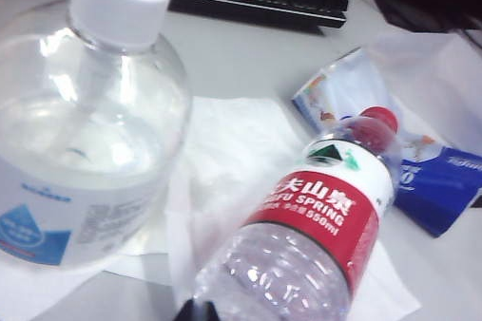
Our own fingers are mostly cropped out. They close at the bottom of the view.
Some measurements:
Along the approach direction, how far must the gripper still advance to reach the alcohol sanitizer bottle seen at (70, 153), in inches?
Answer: 2.4 inches
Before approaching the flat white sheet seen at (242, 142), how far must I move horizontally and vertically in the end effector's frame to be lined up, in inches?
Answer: Right by 0.3 inches; down by 3.0 inches
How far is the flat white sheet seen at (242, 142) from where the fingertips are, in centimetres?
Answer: 21.7 centimetres
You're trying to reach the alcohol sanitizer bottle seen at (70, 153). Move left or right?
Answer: Left
